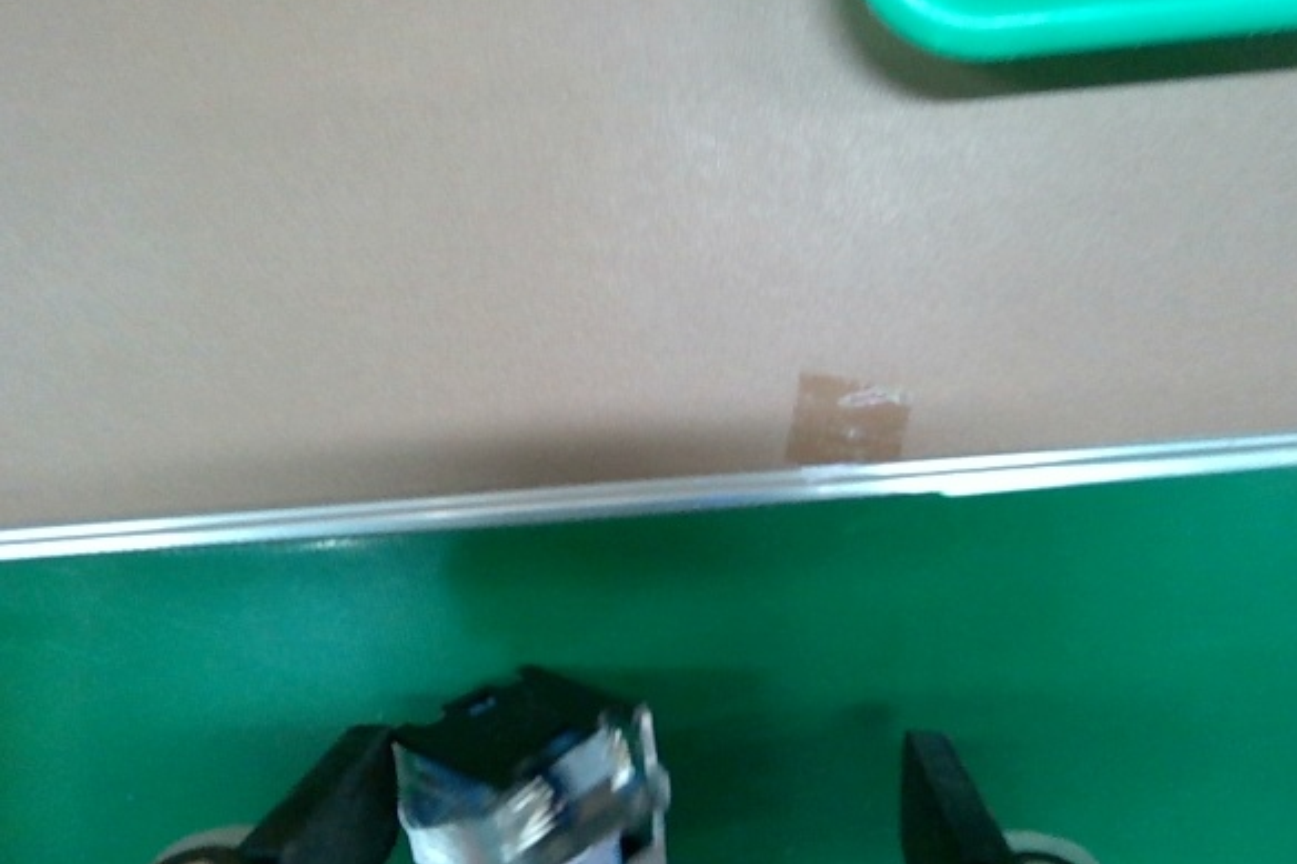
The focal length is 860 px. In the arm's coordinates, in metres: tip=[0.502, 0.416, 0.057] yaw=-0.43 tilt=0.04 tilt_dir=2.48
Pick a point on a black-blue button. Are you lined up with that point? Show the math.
Black-blue button: at (536, 825)
Going straight down, the gripper lands at: (659, 753)
Offset right in the image ≈ -0.015 m
Offset up in the image ≈ 0.005 m (measured parallel to the ground, though from here the point appears below the landing spot)
Image right, in the arm's axes = (cos(yaw), sin(yaw)) = (cos(-0.43), sin(-0.43)) = (0.909, -0.417)
Image up, in the arm's axes = (-sin(yaw), cos(yaw)) = (0.417, 0.909)
Move = offset right × image right + offset up × image up = -0.015 × (0.909, -0.417) + 0.005 × (0.417, 0.909) = (-0.012, 0.011) m
Goal = tip + move = (0.502, 0.416) + (-0.012, 0.011) = (0.490, 0.427) m
Distance to move = √((-0.012)² + 0.011²) = 0.016 m
Lined up (within 0.02 m)? 0.016 < 0.02, so yes
